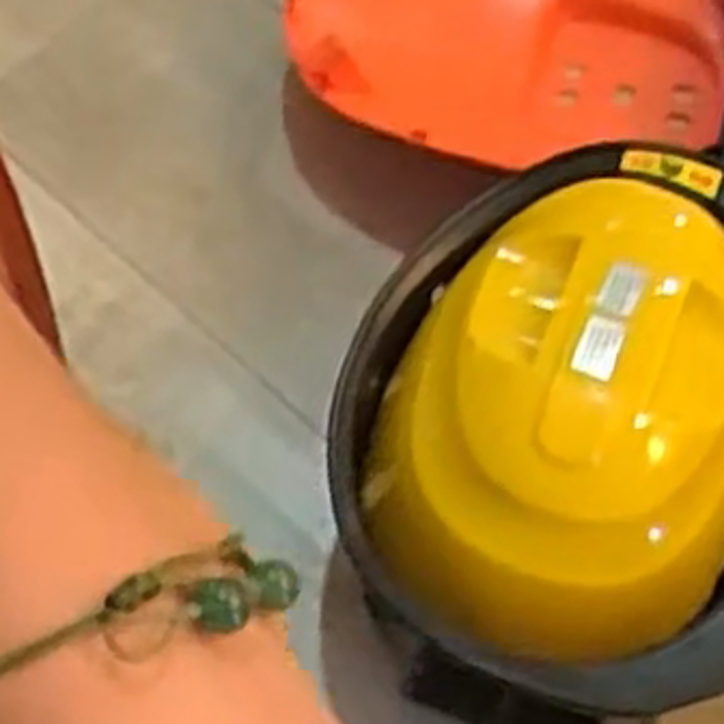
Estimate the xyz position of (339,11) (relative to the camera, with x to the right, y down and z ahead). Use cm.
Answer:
(-1.3, -21.8, 93.9)

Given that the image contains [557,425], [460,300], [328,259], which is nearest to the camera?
[557,425]

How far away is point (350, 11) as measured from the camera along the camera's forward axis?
3.093 ft

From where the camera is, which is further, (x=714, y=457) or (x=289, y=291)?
(x=289, y=291)

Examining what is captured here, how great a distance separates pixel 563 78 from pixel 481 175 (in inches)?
6.51

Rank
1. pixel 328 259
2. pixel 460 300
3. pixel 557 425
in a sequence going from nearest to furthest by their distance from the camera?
pixel 557 425 → pixel 460 300 → pixel 328 259

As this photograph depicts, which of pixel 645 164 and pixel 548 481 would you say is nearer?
pixel 548 481

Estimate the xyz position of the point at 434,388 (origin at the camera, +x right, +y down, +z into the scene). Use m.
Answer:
(0.037, 0.014, 0.760)

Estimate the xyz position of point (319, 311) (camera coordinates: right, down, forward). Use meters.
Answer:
(-0.025, -0.031, 0.918)

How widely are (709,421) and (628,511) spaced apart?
65mm

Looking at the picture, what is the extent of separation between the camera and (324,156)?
3.006 feet

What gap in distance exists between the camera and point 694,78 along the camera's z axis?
975mm

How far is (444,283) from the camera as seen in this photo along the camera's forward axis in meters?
0.797

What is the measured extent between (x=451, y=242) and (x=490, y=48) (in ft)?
0.719

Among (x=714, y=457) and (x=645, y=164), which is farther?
(x=645, y=164)

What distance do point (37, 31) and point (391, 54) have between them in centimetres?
25.6

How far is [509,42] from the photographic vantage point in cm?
96.5

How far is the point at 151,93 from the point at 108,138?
0.041 m

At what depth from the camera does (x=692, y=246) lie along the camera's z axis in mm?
776

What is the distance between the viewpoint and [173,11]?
3.328 feet

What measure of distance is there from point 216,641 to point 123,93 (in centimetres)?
84.9

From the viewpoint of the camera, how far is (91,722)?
7.68 inches

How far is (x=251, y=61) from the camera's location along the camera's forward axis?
3.230 feet
